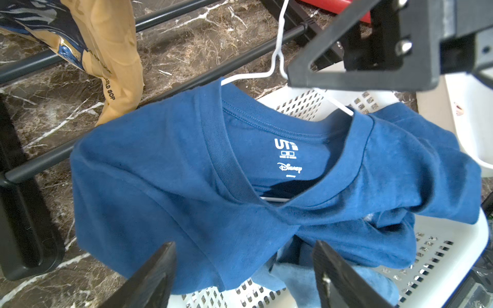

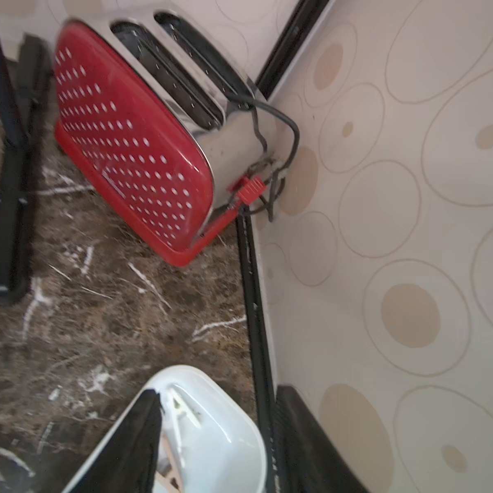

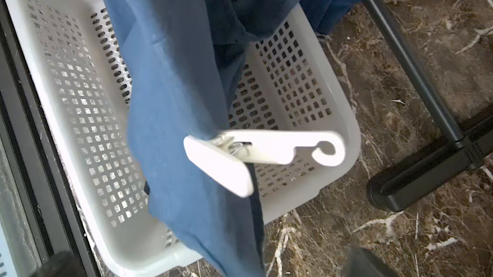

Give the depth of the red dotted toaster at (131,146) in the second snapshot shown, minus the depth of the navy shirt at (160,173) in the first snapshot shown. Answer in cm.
14.9 centimetres.
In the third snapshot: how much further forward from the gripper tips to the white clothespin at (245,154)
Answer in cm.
3.8 centimetres.
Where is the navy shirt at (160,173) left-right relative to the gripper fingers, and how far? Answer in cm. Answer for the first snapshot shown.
Left: 7.2 centimetres.
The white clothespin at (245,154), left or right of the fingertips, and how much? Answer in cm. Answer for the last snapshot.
Right: 1.4 centimetres.
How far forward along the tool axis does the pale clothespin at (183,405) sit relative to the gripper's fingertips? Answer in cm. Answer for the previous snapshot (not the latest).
15.9 centimetres.
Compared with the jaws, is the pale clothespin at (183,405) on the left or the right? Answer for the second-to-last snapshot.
Left.
